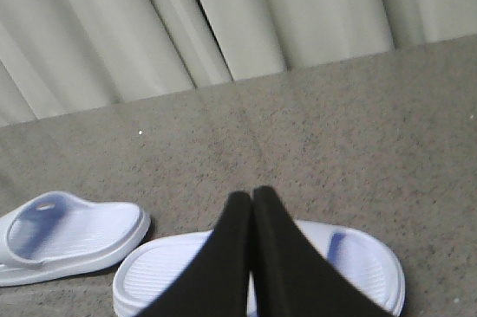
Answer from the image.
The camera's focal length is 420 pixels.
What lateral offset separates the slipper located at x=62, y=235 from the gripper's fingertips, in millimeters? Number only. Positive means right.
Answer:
-203
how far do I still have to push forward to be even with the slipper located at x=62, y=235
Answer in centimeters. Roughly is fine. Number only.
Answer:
29
